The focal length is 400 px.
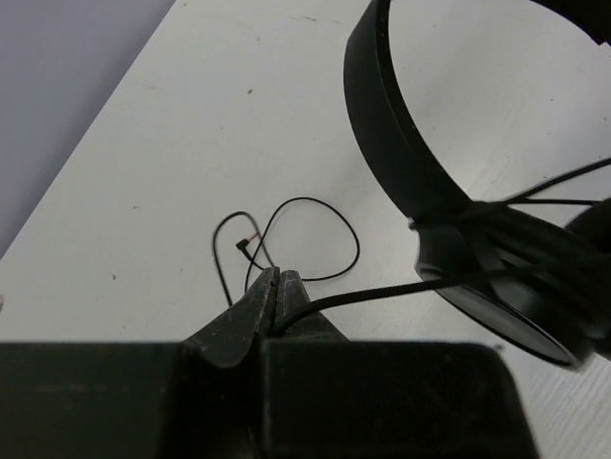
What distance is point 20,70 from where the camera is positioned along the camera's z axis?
0.478 meters

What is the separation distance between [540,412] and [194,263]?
1.165 feet

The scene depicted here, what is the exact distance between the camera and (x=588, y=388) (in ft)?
0.970

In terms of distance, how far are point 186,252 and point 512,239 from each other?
1.260 feet

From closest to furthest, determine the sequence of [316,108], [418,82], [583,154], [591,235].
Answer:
[591,235] < [583,154] < [418,82] < [316,108]

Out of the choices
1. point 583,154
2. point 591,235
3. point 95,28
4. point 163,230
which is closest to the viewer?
point 591,235

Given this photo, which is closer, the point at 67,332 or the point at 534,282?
the point at 534,282

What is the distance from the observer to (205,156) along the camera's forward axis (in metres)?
0.483

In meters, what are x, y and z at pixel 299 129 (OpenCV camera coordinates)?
(-0.007, -0.111, 0.443)

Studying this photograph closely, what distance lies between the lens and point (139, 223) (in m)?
0.494

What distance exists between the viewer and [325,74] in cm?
44.8

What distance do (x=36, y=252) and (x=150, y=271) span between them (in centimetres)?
21.6

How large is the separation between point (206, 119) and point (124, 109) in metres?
0.149

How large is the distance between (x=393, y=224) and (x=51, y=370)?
14.25 inches

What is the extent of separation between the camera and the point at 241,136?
469 mm

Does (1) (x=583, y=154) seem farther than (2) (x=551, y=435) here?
Yes

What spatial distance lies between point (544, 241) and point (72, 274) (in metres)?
0.549

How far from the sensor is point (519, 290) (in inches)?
5.63

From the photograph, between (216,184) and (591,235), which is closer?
(591,235)

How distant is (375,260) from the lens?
1.237ft

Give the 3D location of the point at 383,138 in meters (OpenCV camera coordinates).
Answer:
(0.027, -0.032, 0.138)

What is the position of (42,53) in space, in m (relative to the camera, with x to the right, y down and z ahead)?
(-0.330, -0.222, 0.487)

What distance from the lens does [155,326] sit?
44.9 cm
